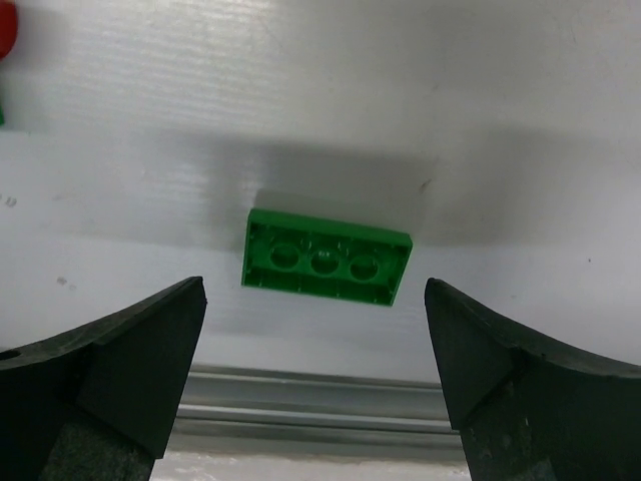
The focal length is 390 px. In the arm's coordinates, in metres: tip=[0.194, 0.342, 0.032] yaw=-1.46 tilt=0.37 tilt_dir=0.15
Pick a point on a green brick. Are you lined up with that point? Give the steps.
Green brick: at (301, 255)
Where the gripper would land: (315, 272)
Gap right in the picture ≈ -0.005 m
Gap up in the picture ≈ 0.009 m
Picture right, in the arm's axes = (cos(yaw), sin(yaw)) = (cos(-1.46), sin(-1.46)) = (0.111, -0.994)
Picture up, in the arm's axes = (-sin(yaw), cos(yaw)) = (0.994, 0.111)
Move = gap right × picture right + gap up × picture up = -0.005 × (0.111, -0.994) + 0.009 × (0.994, 0.111) = (0.008, 0.006) m
Goal = tip + move = (0.194, 0.342) + (0.008, 0.006) = (0.202, 0.348) m
Length of the move = √(0.008² + 0.006²) = 0.010 m
Lined up (within 0.02 m)? 0.010 < 0.02, so yes
